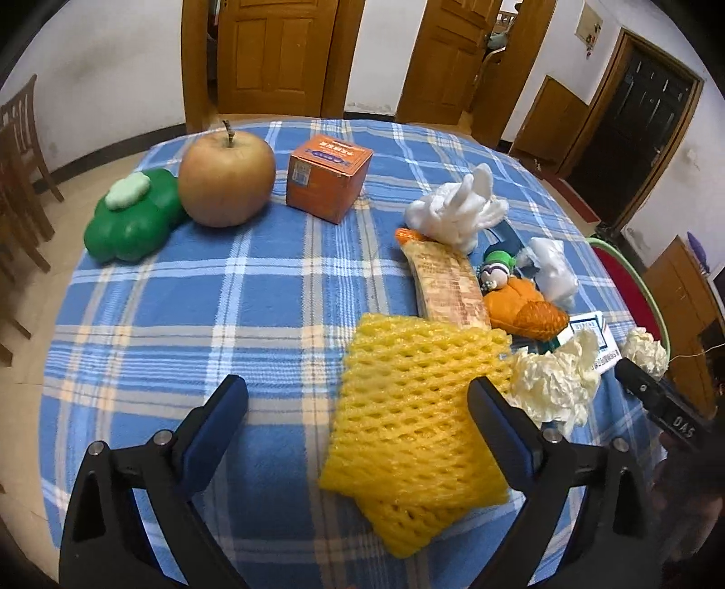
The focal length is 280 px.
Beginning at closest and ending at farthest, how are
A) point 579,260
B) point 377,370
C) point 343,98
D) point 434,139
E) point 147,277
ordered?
point 377,370
point 147,277
point 579,260
point 434,139
point 343,98

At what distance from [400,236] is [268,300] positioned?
0.290 ft

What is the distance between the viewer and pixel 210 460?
7.0 centimetres

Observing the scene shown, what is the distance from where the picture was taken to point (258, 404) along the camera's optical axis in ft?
0.379

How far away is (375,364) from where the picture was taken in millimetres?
118

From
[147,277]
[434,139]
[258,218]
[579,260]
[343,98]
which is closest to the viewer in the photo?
[147,277]

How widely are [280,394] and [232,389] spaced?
0.029 meters

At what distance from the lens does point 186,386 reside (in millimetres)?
112

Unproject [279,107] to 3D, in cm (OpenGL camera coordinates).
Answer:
(-55.4, 133.5, -154.4)

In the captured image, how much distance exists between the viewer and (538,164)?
1896 millimetres

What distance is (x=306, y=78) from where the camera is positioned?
1.375 meters

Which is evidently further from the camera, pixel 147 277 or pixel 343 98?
pixel 343 98

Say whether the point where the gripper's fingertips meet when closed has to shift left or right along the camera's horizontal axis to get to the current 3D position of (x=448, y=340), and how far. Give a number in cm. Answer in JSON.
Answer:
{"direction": "right", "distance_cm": 4.1}

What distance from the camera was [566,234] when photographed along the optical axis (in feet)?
0.876

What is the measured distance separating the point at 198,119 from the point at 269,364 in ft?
6.065

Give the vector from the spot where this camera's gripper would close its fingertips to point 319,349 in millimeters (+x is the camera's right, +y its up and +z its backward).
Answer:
(-20, 10, -7)

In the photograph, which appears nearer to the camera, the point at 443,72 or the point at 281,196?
the point at 281,196

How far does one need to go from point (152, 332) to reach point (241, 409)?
7.3cm

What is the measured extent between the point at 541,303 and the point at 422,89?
87.60 inches

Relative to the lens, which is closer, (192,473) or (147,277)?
(192,473)

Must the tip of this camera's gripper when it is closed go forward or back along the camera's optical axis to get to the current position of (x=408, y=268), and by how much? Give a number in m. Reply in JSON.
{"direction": "forward", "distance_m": 0.049}

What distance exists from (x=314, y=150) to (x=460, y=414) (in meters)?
0.176

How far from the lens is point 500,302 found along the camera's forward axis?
0.151m

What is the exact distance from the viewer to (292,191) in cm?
18.1

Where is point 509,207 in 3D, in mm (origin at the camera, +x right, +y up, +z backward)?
(167, 102, -264)

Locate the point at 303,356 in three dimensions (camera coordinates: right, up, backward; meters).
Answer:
(-0.027, -0.028, -0.134)

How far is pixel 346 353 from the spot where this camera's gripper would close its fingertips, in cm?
1.3
